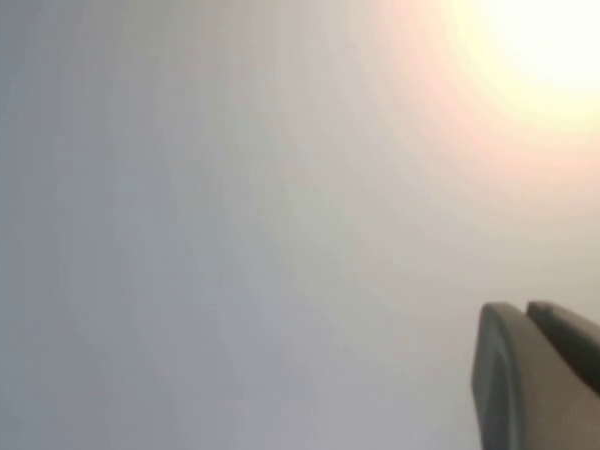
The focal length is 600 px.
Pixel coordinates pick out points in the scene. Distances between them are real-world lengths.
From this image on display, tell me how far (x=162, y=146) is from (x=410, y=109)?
29.7 centimetres

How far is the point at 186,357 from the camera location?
0.701 meters

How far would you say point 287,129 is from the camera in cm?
71.5

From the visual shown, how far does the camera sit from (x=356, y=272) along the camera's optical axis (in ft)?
2.368

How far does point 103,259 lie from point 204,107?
21.1cm

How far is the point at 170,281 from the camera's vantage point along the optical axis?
0.698 metres

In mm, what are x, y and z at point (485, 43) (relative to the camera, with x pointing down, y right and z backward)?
(-215, 219, -725)

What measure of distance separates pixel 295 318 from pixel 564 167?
0.374m

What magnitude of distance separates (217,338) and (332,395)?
15.3 centimetres

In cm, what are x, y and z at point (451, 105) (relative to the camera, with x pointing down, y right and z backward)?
(-14.3, 18.2, -73.0)

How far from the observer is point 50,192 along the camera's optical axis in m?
0.685

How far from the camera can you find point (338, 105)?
2.363ft

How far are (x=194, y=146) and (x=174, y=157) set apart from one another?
27 mm

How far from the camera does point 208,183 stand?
702 mm

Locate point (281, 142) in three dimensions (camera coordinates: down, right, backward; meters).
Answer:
(-0.098, -0.022, -0.714)

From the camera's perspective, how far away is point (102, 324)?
27.18 inches

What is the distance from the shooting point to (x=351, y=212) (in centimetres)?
72.2

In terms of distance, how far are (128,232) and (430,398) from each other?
1.338ft
